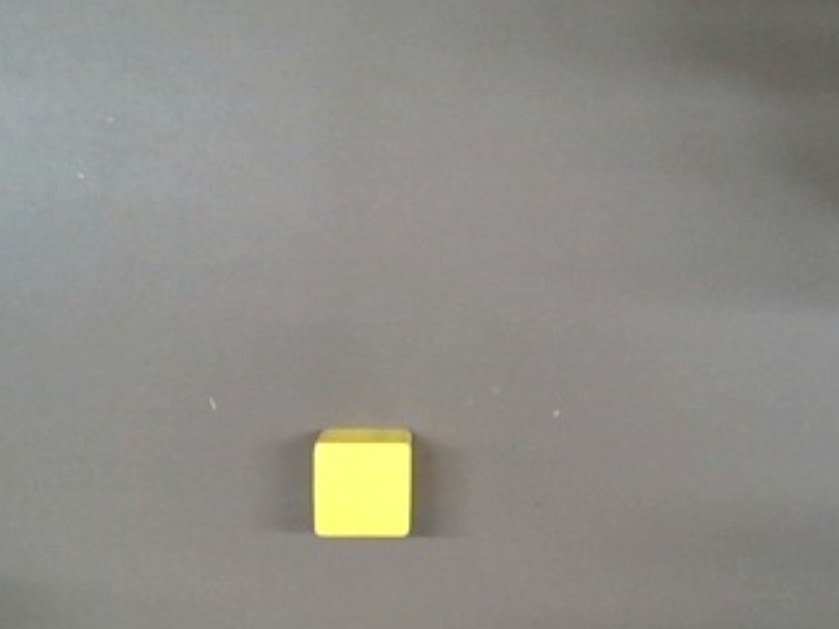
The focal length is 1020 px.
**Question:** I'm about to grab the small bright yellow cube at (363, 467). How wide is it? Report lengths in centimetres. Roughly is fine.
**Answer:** approx. 5 centimeters

